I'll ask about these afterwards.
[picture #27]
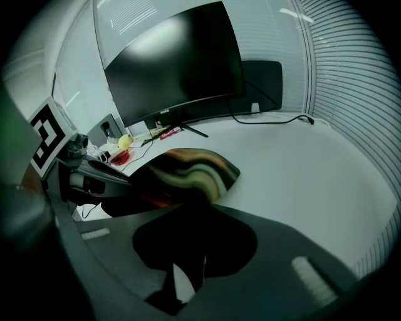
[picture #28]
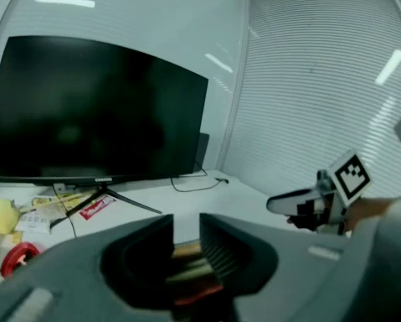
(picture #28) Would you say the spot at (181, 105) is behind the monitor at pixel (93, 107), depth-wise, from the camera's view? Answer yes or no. Yes
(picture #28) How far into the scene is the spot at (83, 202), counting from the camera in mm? 276 millimetres, roughly.
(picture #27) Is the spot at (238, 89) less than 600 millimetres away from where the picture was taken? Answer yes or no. Yes
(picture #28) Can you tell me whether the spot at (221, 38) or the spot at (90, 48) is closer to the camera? Going with the spot at (90, 48).
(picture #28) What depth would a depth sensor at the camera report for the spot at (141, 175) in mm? Its depth is about 366 millimetres.
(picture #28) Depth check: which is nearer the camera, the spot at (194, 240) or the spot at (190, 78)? Going with the spot at (194, 240).
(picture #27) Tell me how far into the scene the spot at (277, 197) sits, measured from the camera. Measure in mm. Estimated at 117 millimetres.
